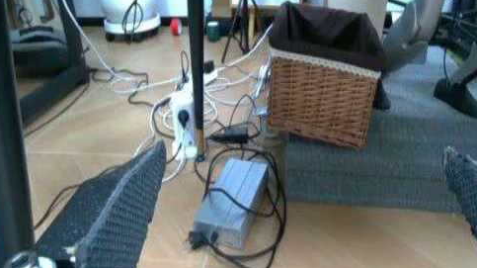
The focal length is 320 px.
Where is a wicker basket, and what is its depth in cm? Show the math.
Location: (322, 97)
Opposite edges: (270, 89), (372, 110)
Size in the image = √((372 − 270)² + (110 − 89)²) = 104 px
Real size ≈ 29.2 cm
Distance from the camera = focal length × real size ÷ size in the image = 320 × 29.2 ÷ 104 = 89.8 cm
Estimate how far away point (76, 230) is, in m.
0.074
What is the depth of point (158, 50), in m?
2.144
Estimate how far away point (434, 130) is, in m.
1.036
